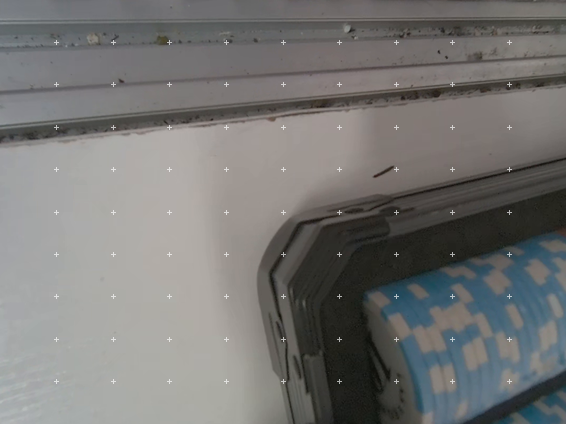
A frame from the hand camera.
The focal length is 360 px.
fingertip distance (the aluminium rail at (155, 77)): 4.8 inches.
